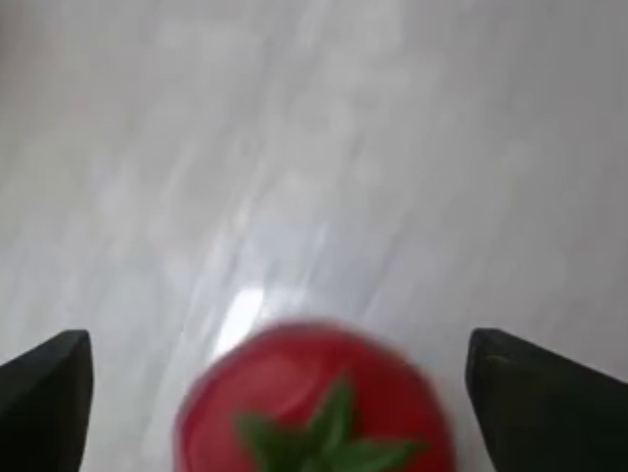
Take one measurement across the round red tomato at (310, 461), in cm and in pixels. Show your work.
True size ≈ 6.9 cm
Opposite edges: (174, 461), (453, 461)
Size in the image = 453 − 174 = 279 px
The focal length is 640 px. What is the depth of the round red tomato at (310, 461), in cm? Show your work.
Depth = focal length × true size ÷ size in the image = 640 × 6.9 ÷ 279 = 15.8 cm
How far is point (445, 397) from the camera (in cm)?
20.2
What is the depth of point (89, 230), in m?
0.240
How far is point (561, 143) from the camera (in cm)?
21.2
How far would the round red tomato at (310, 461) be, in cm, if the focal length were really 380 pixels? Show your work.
Depth = focal length × true size ÷ size in the image = 380 × 6.9 ÷ 279 = 9.4 cm
